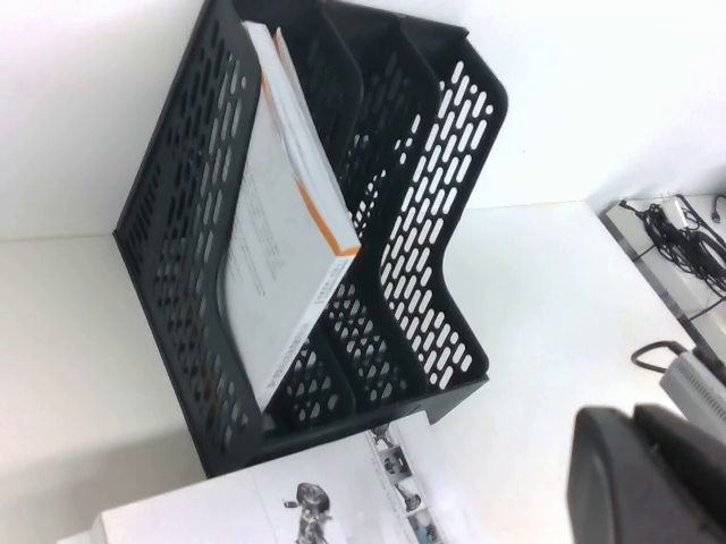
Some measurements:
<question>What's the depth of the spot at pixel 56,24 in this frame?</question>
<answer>0.430 meters</answer>
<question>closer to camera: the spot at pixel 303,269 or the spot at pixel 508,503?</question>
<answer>the spot at pixel 303,269</answer>
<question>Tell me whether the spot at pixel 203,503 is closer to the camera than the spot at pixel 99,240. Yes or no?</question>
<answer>yes</answer>
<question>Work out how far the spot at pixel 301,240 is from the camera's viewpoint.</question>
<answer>0.377 meters</answer>
